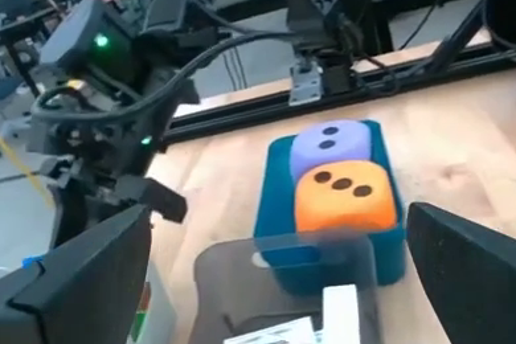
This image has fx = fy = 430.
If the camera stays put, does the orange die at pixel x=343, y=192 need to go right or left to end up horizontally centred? Left
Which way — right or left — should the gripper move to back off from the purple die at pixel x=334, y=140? Left
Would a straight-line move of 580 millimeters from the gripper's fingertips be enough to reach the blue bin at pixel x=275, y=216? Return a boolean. True
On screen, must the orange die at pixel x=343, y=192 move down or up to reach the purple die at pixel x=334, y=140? Up
